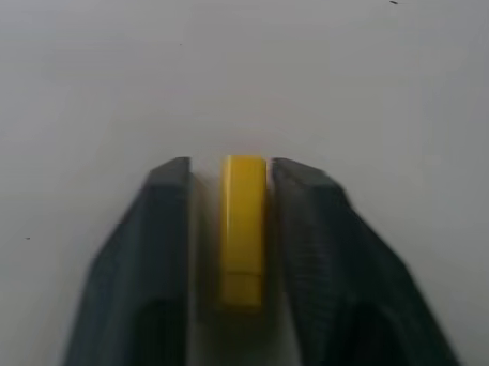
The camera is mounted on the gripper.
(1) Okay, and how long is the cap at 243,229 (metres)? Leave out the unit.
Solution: 0.033
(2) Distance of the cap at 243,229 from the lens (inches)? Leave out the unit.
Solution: 3.5
